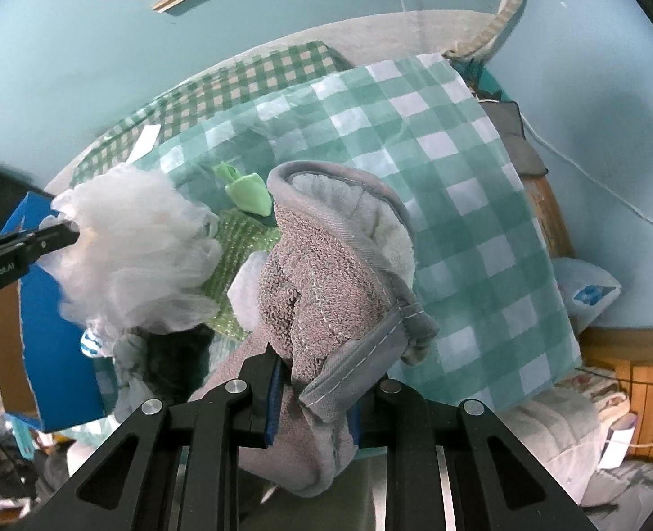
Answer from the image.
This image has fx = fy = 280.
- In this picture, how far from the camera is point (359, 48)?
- Around 0.755 metres.
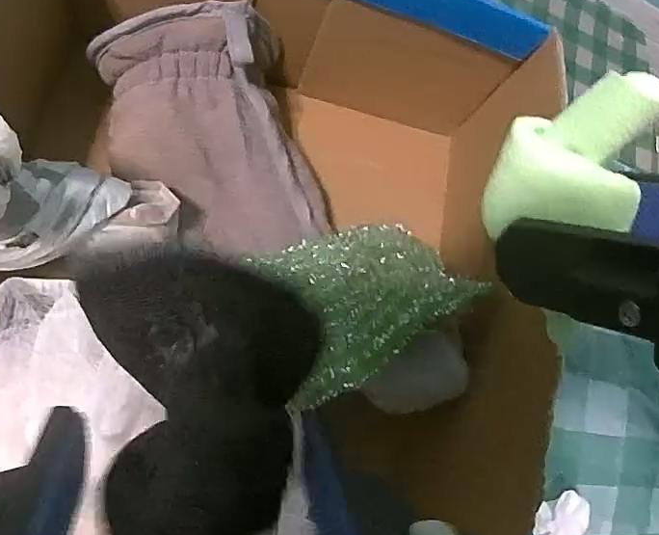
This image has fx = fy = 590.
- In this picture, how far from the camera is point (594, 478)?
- Around 0.312 metres.
